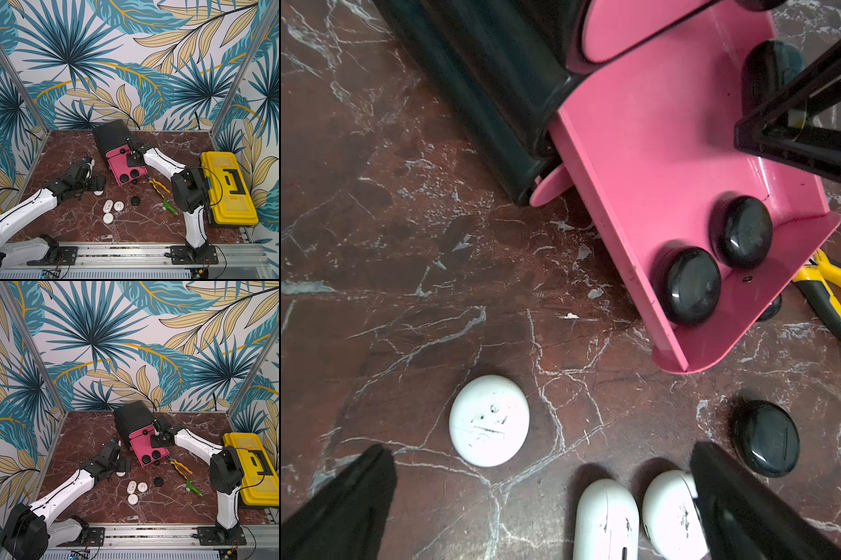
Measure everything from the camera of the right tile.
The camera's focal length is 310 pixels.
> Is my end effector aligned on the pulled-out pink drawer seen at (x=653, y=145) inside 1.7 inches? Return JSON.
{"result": false}
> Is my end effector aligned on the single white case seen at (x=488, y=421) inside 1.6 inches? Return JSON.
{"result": false}
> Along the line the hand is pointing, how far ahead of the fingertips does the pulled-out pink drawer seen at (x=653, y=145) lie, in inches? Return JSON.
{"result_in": 6.3}
